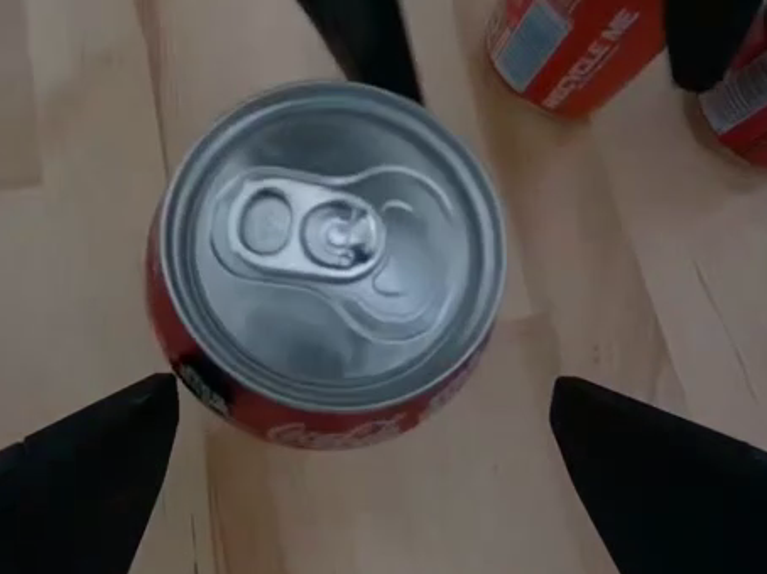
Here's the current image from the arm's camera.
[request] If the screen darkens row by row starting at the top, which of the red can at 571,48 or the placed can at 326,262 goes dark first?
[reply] the red can
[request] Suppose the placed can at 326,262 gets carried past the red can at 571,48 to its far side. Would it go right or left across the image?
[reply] right
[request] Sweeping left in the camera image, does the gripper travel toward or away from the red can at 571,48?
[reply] away from
